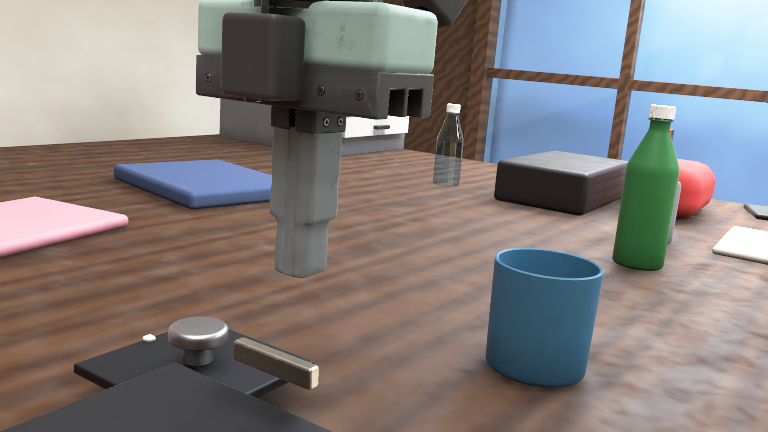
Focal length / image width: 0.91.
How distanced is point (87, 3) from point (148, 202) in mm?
1329

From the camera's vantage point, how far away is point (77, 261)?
0.80 m

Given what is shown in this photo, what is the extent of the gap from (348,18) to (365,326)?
1.391ft

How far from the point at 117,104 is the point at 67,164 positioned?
3.283 ft

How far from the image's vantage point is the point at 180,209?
3.545 ft

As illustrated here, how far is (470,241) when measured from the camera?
40.52 inches

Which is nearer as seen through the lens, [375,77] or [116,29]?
[375,77]

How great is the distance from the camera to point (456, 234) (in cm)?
106.5

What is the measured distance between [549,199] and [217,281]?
0.73 meters

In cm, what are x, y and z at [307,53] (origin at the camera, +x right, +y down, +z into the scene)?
(-3.4, -7.2, 30.8)

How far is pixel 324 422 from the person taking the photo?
492 mm

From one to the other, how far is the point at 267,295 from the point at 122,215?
32.4 centimetres

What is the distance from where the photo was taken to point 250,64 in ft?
0.98

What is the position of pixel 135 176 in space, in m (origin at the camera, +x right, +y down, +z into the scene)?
(-0.426, -0.068, 1.200)

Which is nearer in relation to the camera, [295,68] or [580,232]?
[295,68]

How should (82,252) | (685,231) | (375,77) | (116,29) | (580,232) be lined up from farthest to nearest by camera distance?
(116,29) > (685,231) > (580,232) > (82,252) > (375,77)

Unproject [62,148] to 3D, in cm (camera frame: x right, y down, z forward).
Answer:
(-71.5, -15.0, 155.6)

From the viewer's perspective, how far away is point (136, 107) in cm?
236.6

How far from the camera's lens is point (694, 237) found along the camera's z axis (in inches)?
46.36

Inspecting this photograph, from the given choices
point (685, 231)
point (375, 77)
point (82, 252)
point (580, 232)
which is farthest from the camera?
point (685, 231)

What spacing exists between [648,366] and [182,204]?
0.74m

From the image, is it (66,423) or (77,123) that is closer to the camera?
(66,423)

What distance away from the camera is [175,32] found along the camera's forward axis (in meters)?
2.44
